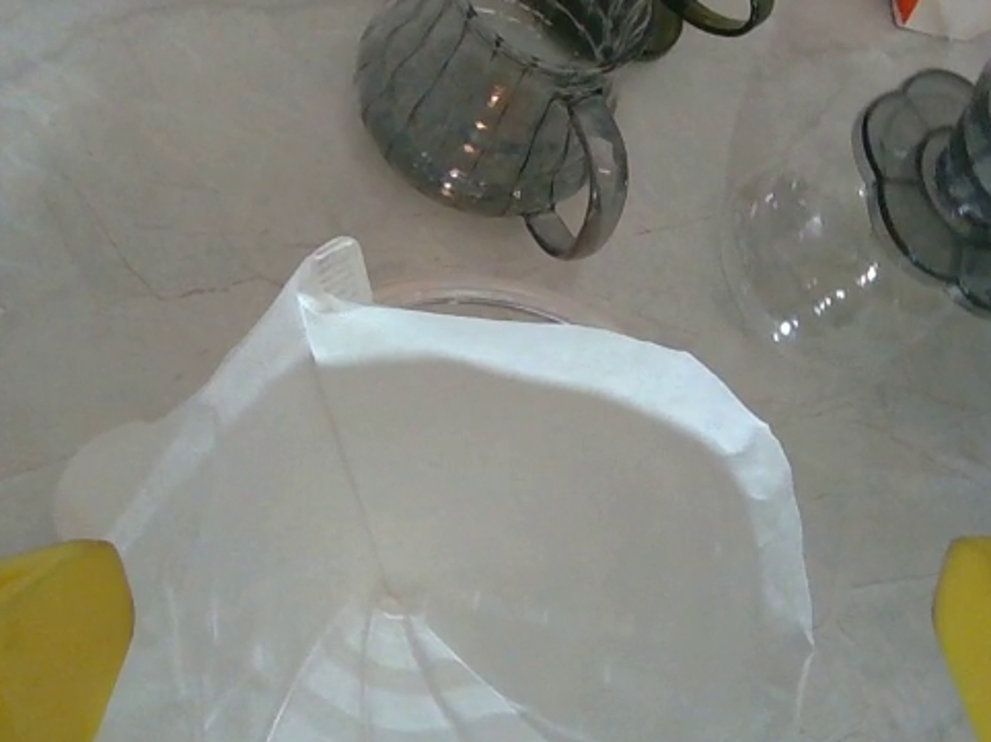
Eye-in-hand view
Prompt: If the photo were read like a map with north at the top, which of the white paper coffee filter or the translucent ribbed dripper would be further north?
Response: the white paper coffee filter

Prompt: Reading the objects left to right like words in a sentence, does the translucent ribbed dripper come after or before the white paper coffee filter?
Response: before

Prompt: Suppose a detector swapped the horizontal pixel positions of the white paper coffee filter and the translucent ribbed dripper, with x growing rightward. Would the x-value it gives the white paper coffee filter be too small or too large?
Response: too small

